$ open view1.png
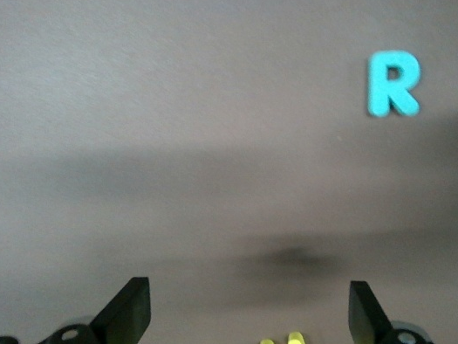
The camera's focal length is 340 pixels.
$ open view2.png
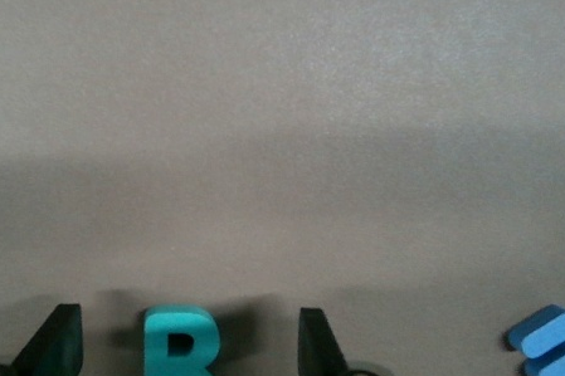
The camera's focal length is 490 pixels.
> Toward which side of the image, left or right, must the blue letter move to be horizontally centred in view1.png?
left
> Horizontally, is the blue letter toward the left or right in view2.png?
left
